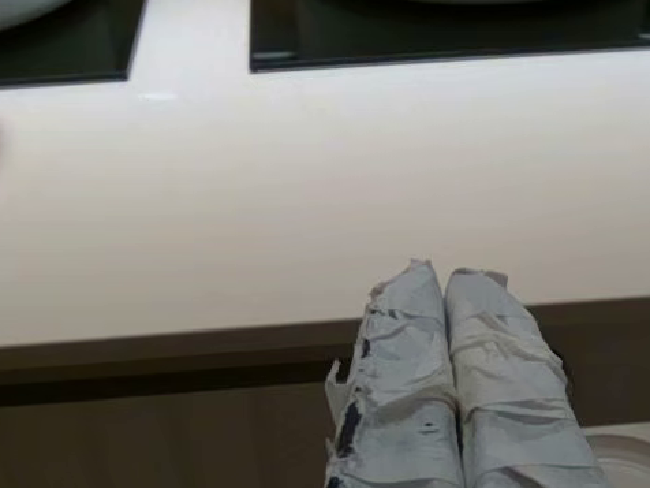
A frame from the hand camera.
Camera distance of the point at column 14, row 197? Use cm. 51.8 cm
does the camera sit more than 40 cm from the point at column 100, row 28 yes
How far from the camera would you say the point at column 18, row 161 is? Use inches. 21.6 in
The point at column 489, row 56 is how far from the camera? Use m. 0.639 m
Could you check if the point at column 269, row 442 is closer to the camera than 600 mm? yes
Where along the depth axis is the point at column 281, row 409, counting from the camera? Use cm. 44.2 cm
